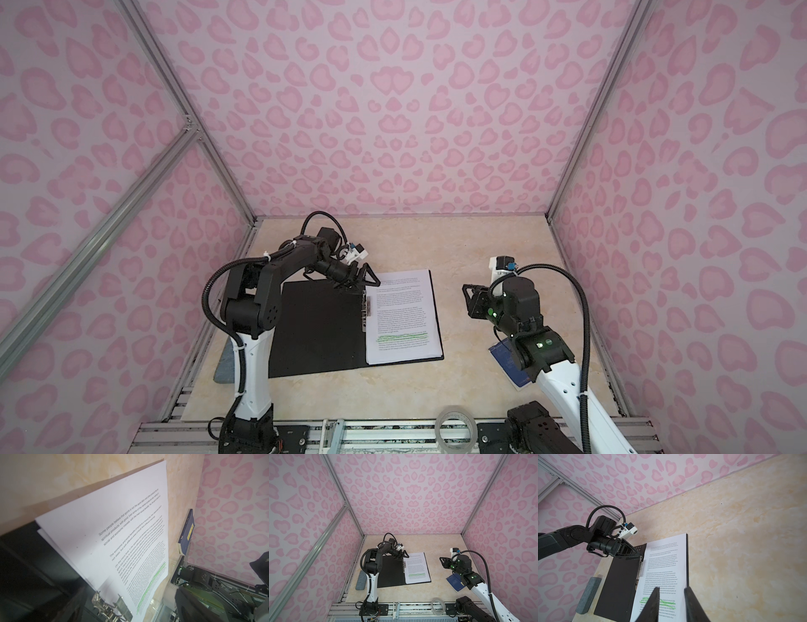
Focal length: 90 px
gripper advance to level with the metal spine clip seen at <110, 608> (centimeters) ... 2.2
the metal spine clip seen at <110, 608> L-R distance from jaws (centimeters; count right as positive) ... -3.0
wrist-cam fingertip alignment to the files seen at <116, 534> (centimeters; use signs: + is right and up) ... [-1.8, 3.8]
the files seen at <116, 534> ahead of fingertips along the gripper's pointing direction (centimeters) ... 4.9
